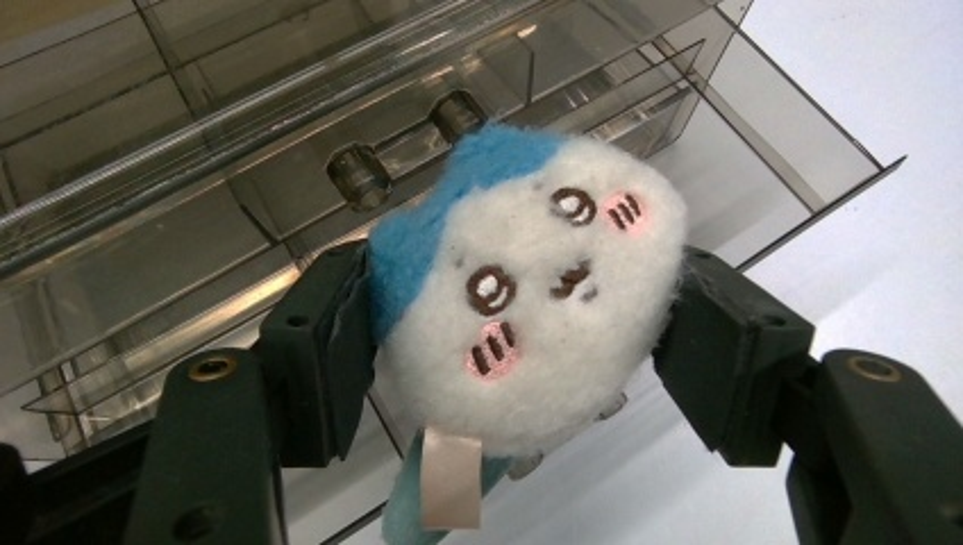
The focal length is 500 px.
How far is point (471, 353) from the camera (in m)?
0.071
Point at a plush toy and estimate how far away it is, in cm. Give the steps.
Position in the image: (525, 264)
Endpoints: (376, 336), (662, 327)
Size in pixels = √((662 − 376)² + (336 − 327)²) = 286 px
Actual size ≈ 4.5 cm
Depth = focal length × actual size / size in pixels = 500 × 4.5 / 286 = 7.9 cm
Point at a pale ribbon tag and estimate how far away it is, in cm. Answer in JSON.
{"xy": [450, 450], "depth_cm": 7.3}
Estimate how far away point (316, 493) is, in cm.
15.8
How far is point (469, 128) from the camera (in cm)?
10.5
